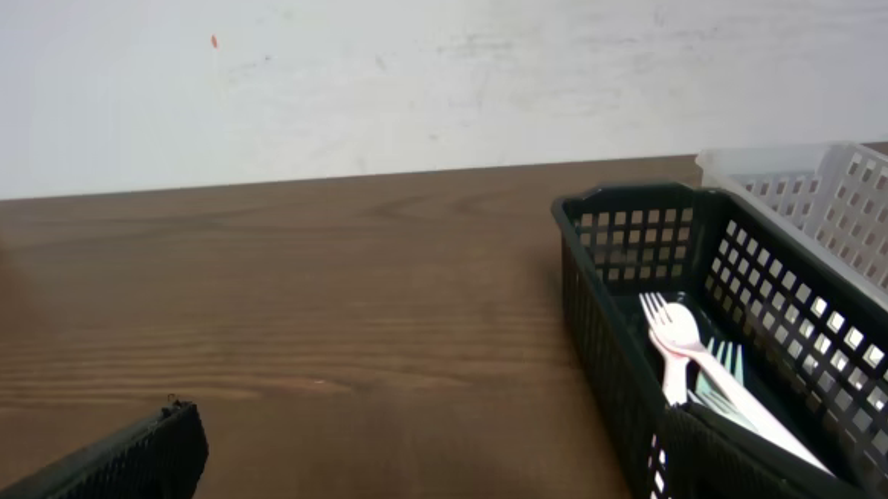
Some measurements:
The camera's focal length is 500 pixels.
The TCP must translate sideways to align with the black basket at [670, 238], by 17.6 cm to the right.
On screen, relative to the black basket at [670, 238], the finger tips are lower.
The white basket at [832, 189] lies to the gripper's right.
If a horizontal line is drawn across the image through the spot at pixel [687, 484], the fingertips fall above it.
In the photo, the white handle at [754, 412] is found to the right of the gripper.
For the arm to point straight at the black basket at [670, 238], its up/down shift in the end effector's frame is 7.6 cm down.
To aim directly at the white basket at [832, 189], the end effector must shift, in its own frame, down.
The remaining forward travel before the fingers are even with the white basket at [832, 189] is 30.1 cm.
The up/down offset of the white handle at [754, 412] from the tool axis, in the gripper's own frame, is 12.7 cm down.
